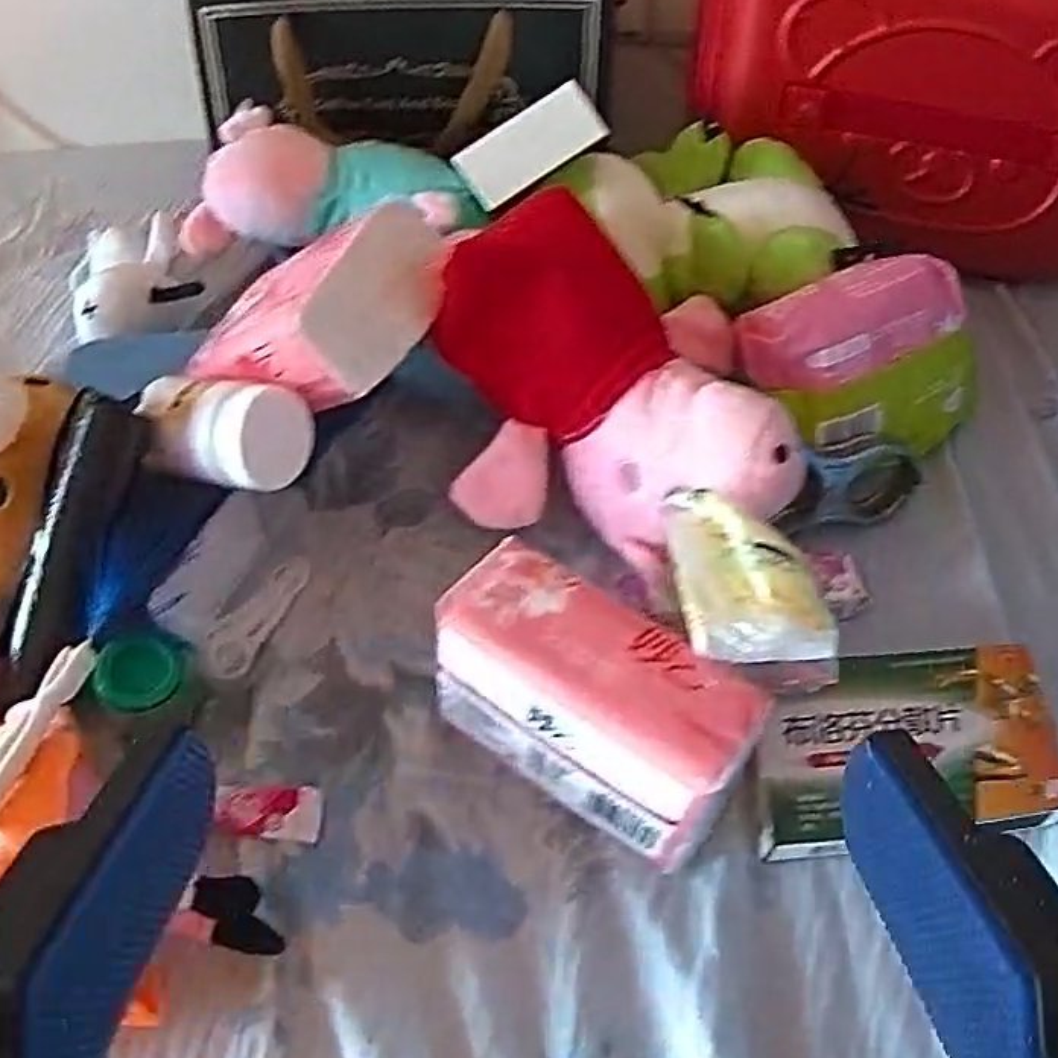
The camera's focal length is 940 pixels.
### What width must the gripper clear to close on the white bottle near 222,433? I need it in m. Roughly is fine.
Around 0.04 meters.

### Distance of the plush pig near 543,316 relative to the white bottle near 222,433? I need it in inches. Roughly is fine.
Around 6 inches.

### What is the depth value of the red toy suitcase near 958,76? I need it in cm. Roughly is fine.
Around 49 centimeters.

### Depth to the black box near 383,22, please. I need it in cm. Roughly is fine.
Around 54 centimeters.

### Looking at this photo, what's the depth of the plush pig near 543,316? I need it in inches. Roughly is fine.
Around 15 inches.

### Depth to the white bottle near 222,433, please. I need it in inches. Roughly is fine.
Around 14 inches.

